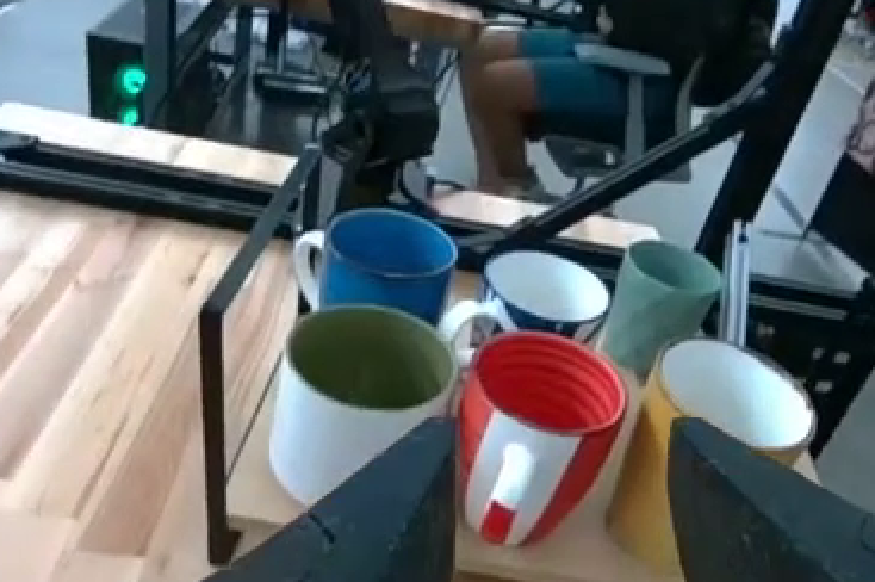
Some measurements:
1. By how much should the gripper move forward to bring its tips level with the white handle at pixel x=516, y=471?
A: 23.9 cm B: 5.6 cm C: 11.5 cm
A
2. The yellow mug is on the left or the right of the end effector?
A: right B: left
A
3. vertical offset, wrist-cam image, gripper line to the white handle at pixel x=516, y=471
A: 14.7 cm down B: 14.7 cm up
A
